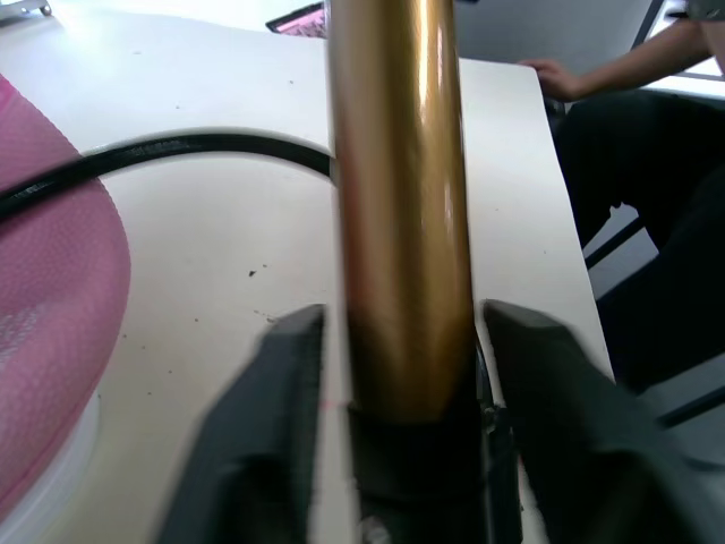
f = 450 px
The spot at pixel column 48, row 282 is how far from the camera?
1: 0.206 m
2: 0.066 m
3: 0.116 m
Answer:
3
Compared with the spot at pixel column 86, row 387, is the spot at pixel column 376, row 485 closer to the camera?
1: No
2: Yes
Answer:
2
For the spot at pixel column 445, row 169 and the spot at pixel column 67, row 362, which is farther from the camera?
1: the spot at pixel column 67, row 362
2: the spot at pixel column 445, row 169
Answer:
1
please estimate depth for the spot at pixel column 91, row 271
1: 0.120 m
2: 0.202 m
Answer:
1
